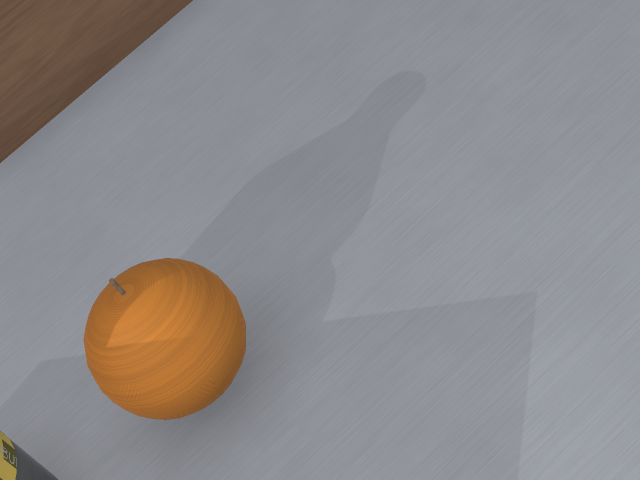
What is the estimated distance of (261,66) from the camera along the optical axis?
0.734m

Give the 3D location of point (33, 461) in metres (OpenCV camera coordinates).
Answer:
(-0.141, 0.109, 0.543)

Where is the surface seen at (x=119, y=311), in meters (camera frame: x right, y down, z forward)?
(-0.092, 0.033, 0.507)

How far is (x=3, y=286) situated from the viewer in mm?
706

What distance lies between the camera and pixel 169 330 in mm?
498

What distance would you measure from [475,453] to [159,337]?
0.150 meters

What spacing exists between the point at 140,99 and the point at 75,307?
192mm

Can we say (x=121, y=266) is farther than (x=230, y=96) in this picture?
No

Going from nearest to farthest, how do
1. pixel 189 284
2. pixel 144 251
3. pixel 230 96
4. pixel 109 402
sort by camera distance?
pixel 189 284 → pixel 109 402 → pixel 144 251 → pixel 230 96

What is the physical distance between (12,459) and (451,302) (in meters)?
0.219

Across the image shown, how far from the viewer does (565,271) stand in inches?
19.38

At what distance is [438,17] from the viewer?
26.49 inches

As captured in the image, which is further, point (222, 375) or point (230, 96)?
point (230, 96)

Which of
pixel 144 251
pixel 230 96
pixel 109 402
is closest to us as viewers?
pixel 109 402

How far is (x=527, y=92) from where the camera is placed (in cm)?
58.6

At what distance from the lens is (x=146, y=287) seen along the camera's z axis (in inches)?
20.08

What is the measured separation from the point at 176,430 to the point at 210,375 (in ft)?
0.168

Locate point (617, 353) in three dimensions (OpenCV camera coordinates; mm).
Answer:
(122, 46, 450)

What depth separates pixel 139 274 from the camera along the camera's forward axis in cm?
51.9

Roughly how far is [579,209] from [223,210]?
222 mm

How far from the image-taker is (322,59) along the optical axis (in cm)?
70.4

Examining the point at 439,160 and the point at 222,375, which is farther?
the point at 439,160

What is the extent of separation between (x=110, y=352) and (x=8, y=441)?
0.075 m
